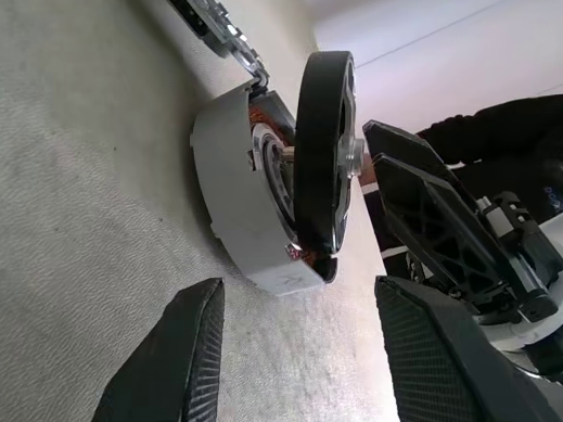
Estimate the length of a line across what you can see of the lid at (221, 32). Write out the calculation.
Physical size ~ 1.3 cm
Opposite edges: (207, 44), (231, 24)
Apparent size = sqrt((231 - 207)**2 + (44 - 24)**2) = 31 px
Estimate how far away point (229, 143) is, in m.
0.150
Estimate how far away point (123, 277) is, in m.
0.110
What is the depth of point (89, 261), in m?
0.101
